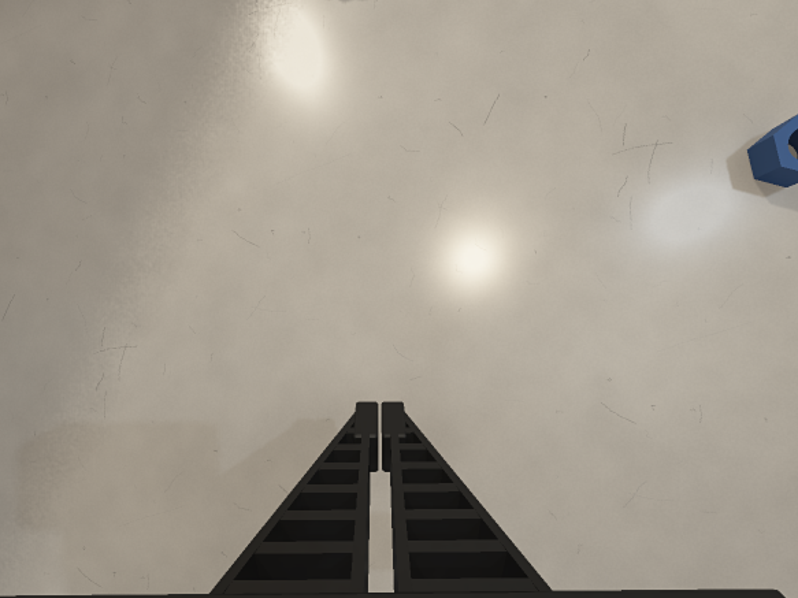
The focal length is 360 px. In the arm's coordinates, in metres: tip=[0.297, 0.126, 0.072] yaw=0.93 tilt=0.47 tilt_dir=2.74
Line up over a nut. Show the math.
Nut: pixel (776, 155)
Going straight down, the gripper lands at: (390, 396)
Gap right in the image ≈ 0.133 m
Gap up in the image ≈ 0.086 m
Image right, in the arm's axes = (cos(yaw), sin(yaw)) = (cos(0.93), sin(0.93)) = (0.598, 0.802)
Image up, in the arm's axes = (-sin(yaw), cos(yaw)) = (-0.802, 0.598)
Move = gap right × image right + gap up × image up = 0.133 × (0.598, 0.802) + 0.086 × (-0.802, 0.598) = (0.011, 0.158) m
Goal = tip + move = (0.297, 0.126) + (0.011, 0.158) = (0.308, 0.284) m
Length of the move = √(0.011² + 0.158²) = 0.158 m
Lined up to begin with (within 0.02 m)? 0.158 ≥ 0.02, so no
